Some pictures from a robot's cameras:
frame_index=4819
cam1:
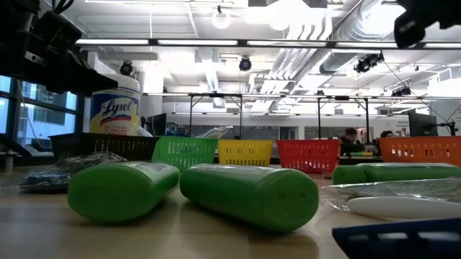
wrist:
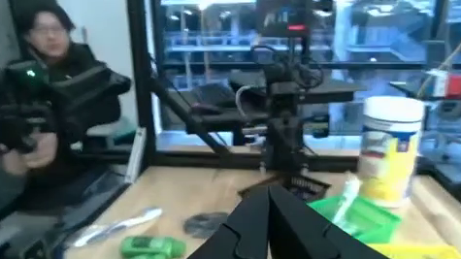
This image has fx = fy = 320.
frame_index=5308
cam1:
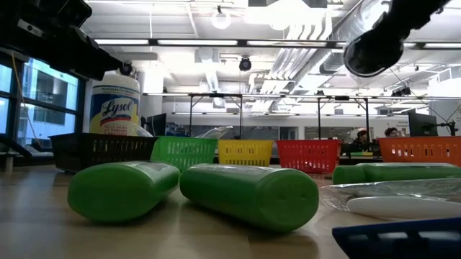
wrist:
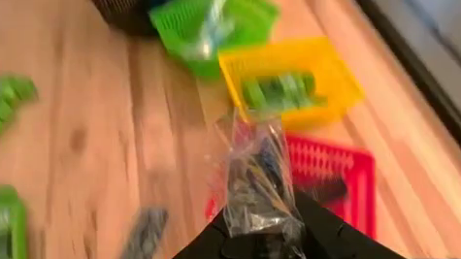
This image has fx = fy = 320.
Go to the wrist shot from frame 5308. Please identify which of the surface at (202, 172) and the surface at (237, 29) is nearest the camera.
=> The surface at (202, 172).
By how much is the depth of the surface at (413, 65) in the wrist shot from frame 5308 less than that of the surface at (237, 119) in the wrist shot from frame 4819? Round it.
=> 0.7 metres.
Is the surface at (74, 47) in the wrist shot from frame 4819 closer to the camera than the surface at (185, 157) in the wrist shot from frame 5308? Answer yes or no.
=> No.
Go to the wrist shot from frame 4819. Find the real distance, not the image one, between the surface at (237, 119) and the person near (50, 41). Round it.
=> 1.0 metres.
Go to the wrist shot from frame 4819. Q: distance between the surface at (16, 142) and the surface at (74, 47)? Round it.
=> 1.1 metres.
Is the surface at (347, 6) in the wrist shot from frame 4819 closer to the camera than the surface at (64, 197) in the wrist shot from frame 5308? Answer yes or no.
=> No.
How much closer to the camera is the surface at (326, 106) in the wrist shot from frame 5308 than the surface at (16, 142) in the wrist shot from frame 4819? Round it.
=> 0.3 metres.
